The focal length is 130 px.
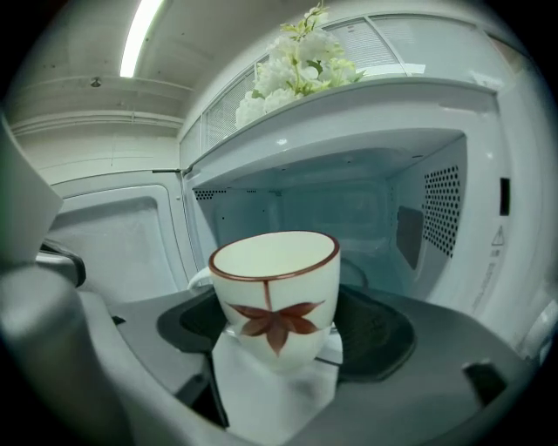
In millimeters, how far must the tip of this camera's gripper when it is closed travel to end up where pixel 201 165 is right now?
160

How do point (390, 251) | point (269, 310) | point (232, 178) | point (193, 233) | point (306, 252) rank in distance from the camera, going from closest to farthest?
point (269, 310) < point (306, 252) < point (232, 178) < point (193, 233) < point (390, 251)

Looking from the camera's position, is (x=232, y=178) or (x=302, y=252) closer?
(x=302, y=252)

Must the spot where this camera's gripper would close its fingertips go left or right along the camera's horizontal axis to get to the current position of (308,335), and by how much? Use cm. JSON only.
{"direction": "right", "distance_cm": 2.2}

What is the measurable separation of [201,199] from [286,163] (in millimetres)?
146

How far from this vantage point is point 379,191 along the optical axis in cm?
24.8

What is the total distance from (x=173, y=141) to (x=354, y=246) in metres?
3.299

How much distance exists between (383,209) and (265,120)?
29.7 centimetres

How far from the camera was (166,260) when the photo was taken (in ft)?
0.509

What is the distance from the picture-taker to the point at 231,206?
25.0 centimetres

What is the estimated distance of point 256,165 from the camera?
0.386ft

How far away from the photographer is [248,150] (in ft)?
0.341

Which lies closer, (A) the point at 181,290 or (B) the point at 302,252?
(B) the point at 302,252

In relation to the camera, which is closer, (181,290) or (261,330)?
(261,330)

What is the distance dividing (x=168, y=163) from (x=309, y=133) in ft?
9.896

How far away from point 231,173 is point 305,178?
0.208 metres

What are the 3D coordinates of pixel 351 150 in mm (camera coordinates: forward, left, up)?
(84, -55, 53)

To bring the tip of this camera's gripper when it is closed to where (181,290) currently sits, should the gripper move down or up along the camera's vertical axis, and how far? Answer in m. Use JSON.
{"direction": "down", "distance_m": 0.056}

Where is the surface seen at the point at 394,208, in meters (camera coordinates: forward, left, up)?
(0.205, -0.223, 0.025)

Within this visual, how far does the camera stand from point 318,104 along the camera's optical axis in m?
0.066

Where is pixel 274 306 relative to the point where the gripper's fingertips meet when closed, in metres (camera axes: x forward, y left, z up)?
(-0.062, -0.005, 0.021)

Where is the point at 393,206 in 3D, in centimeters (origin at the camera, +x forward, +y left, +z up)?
(21.1, -22.7, 3.1)

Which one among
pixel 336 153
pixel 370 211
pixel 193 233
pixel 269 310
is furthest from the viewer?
pixel 370 211

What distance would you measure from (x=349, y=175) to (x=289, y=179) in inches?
5.26

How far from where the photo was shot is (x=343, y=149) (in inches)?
3.29

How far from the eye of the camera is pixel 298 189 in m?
0.360

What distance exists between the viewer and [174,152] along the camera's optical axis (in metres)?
2.033
